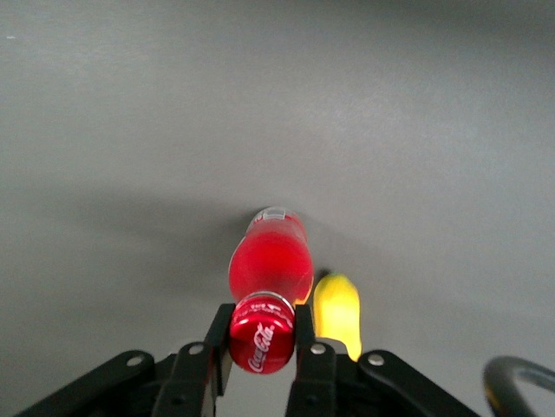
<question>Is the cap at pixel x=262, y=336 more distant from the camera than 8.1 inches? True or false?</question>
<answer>False.</answer>
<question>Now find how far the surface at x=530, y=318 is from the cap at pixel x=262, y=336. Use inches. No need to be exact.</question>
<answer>13 inches.</answer>
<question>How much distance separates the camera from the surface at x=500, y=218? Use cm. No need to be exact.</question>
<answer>31 centimetres.</answer>
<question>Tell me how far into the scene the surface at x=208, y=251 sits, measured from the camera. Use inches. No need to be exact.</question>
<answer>13 inches.</answer>
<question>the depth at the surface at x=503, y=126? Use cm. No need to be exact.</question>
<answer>30 centimetres.</answer>
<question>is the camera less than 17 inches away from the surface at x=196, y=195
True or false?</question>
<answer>True.</answer>
